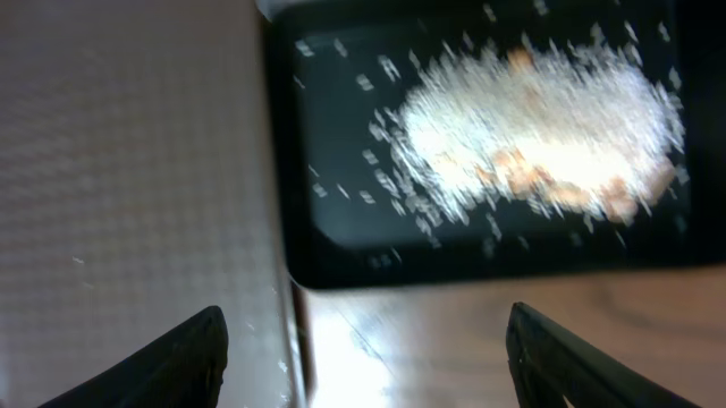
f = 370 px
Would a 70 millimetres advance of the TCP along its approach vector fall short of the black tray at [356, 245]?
Yes.
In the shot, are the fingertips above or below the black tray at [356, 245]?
Below.
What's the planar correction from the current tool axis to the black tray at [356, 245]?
Left by 3 millimetres, down by 68 millimetres.
